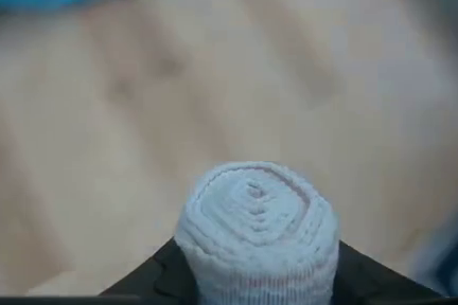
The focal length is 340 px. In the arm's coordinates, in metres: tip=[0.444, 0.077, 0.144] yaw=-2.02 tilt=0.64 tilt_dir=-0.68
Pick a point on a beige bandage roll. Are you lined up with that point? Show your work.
Beige bandage roll: at (257, 213)
Going straight down, the gripper lands at: (246, 225)
Gap right in the picture: about -0.004 m
Gap up in the picture: about 0.001 m
Picture right, in the arm's axes = (cos(yaw), sin(yaw)) = (cos(-2.02), sin(-2.02)) = (-0.434, -0.901)
Picture up, in the arm's axes = (-sin(yaw), cos(yaw)) = (0.901, -0.434)
Move = gap right * picture right + gap up * picture up = -0.004 * (-0.434, -0.901) + 0.001 * (0.901, -0.434) = (0.003, 0.003) m
New position = tip + move = (0.444, 0.077) + (0.003, 0.003) = (0.447, 0.080) m
Distance to move = sqrt(0.003^2 + 0.003^2) = 0.004 m
Lined up (within 0.02 m)? 0.004 < 0.02, so yes
